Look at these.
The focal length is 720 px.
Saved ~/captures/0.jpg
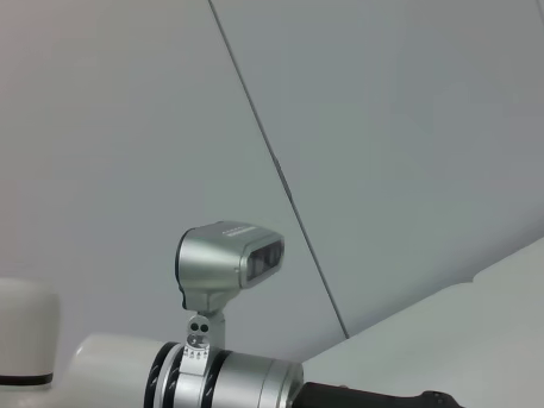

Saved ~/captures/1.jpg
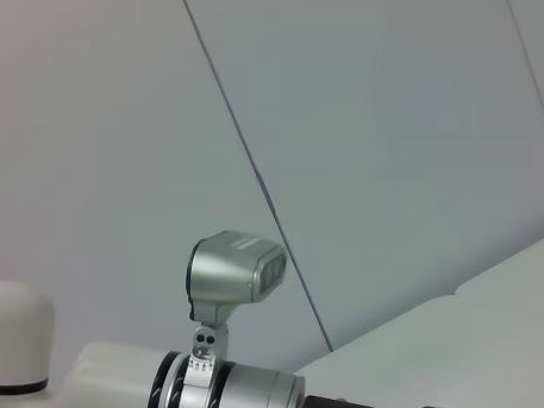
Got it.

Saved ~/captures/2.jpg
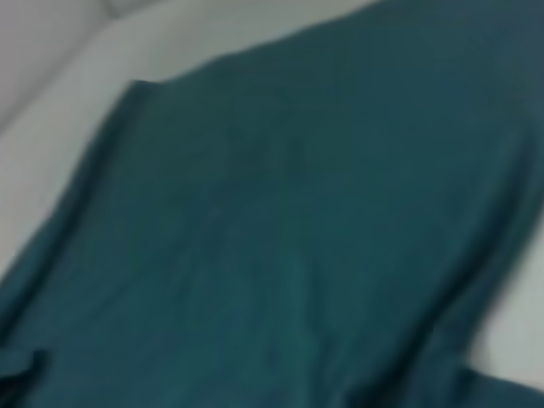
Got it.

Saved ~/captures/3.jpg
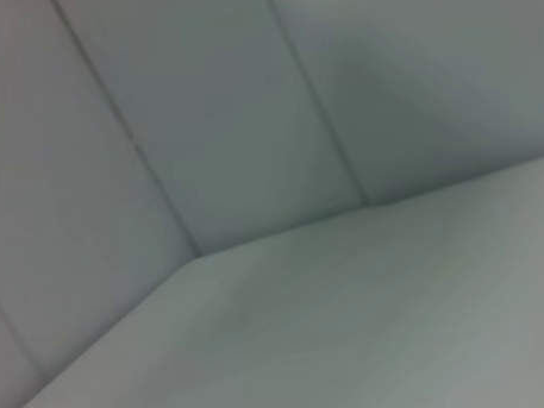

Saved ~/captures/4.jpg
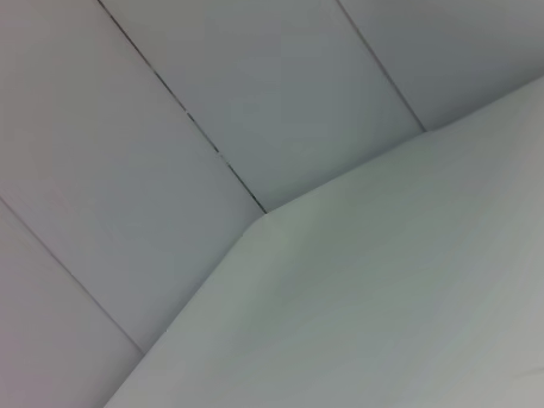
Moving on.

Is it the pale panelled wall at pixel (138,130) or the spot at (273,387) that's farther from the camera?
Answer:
the pale panelled wall at pixel (138,130)
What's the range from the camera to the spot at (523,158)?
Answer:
76 cm
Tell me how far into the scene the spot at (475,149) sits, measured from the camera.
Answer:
88 cm
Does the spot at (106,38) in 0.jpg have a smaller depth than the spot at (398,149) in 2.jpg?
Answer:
no
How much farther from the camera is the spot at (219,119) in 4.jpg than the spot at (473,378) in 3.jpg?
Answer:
74 cm
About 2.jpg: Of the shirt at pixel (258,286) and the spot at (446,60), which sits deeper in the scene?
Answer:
the spot at (446,60)
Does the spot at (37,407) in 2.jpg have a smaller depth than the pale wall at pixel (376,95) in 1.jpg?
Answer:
yes
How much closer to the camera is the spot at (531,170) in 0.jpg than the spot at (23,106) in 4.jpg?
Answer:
19 cm
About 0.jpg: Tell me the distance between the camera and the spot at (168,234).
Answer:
77 cm
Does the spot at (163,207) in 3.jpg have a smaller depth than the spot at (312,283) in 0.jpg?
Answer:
no
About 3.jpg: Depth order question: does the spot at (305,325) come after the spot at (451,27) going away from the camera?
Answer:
no
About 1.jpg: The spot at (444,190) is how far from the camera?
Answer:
88 cm
